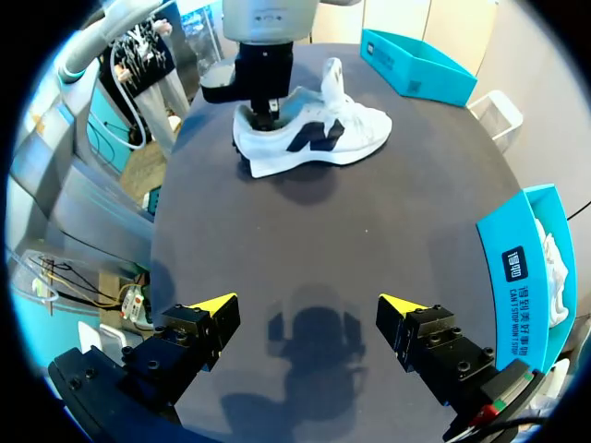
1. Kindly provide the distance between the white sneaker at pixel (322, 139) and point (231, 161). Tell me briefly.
Around 18.8 centimetres.
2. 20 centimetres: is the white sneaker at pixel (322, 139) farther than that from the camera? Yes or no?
yes
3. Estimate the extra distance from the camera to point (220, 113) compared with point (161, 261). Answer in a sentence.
That's about 13.9 centimetres.
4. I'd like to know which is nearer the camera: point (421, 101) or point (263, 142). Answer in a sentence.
Point (263, 142) is in front.
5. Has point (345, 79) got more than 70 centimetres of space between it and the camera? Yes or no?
no
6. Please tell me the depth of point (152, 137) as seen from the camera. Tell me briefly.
Approximately 153.2 centimetres.
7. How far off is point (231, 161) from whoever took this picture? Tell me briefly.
35.1 centimetres from the camera.
